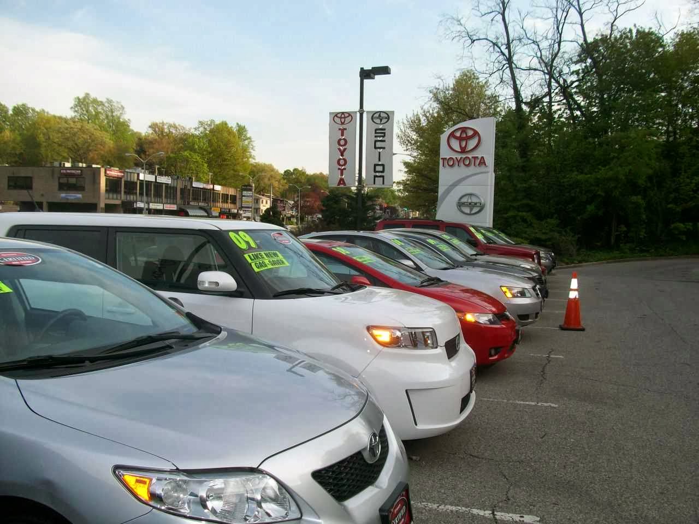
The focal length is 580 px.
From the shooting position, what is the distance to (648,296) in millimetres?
14969

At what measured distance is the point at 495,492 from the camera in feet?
12.4

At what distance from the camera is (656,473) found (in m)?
4.08

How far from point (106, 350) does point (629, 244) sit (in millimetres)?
34945

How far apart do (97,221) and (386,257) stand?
3.67m

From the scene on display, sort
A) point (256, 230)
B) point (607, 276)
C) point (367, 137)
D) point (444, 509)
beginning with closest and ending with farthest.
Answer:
point (444, 509) → point (256, 230) → point (367, 137) → point (607, 276)

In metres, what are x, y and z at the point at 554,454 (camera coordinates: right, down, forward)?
(1.57, 1.47, 4.42)

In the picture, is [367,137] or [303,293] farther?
[367,137]

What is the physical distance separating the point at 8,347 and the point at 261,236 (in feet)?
9.06

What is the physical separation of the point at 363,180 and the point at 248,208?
41340 millimetres

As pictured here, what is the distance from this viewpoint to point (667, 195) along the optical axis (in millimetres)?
33375

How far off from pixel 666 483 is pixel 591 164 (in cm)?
3085

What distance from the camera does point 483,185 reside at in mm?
24078

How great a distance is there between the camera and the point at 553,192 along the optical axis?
32.3 m

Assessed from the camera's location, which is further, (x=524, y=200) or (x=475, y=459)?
(x=524, y=200)

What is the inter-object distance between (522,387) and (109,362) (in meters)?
4.86

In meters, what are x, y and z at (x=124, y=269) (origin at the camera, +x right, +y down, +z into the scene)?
(-1.89, 0.07, 4.86)

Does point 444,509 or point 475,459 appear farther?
point 475,459

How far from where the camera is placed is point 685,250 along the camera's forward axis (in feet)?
108

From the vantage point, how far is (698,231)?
112 feet

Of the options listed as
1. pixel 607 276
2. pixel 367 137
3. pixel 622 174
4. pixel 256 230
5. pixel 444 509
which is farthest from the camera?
pixel 622 174

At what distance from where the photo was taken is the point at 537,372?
6.99 meters

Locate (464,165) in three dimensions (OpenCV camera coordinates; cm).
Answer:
(488, -412, 2455)
